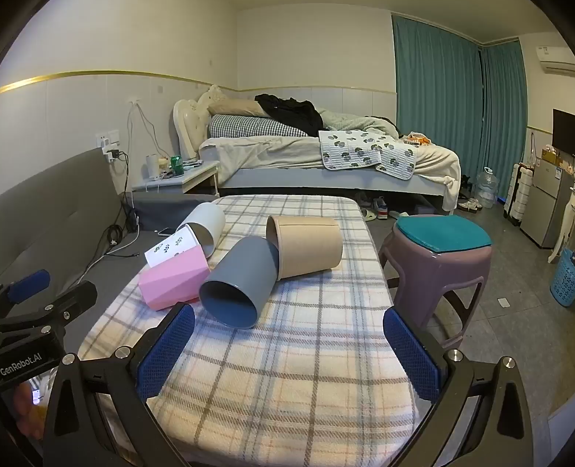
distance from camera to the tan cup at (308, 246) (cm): 27.6
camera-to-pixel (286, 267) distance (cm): 27.2
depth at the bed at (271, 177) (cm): 151.2
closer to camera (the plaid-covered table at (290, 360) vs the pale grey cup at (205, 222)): plaid-covered table
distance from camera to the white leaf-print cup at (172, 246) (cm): 29.3
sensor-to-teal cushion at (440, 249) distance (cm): 43.0
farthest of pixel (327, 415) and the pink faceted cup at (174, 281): pink faceted cup at (174, 281)
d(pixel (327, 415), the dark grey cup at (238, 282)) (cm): 14.8
